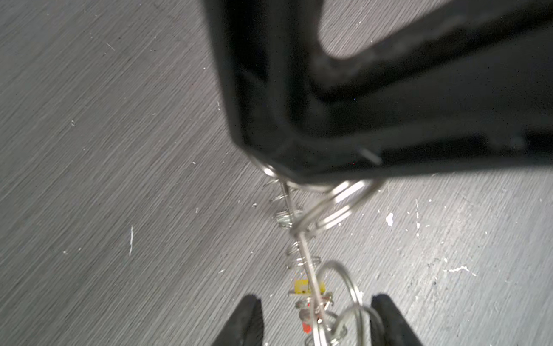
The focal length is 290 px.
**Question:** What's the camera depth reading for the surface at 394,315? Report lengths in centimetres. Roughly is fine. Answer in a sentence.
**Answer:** The camera is 8 centimetres from the surface at 394,315.

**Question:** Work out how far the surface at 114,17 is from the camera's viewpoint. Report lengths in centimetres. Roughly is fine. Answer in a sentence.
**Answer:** I'd estimate 32 centimetres.

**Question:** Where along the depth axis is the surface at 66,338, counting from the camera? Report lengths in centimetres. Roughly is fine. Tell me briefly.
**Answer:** 28 centimetres from the camera.

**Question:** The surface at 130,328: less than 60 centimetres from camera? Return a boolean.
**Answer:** true

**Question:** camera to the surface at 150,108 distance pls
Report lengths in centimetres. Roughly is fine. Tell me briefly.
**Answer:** Somewhere near 30 centimetres.

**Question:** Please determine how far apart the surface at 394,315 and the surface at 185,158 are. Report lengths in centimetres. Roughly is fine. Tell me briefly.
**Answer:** About 25 centimetres, straight-line.

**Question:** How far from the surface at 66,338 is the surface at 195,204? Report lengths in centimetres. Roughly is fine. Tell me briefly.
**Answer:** About 14 centimetres apart.

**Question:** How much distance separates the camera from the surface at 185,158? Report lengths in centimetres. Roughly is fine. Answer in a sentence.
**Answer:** The depth is 29 centimetres.

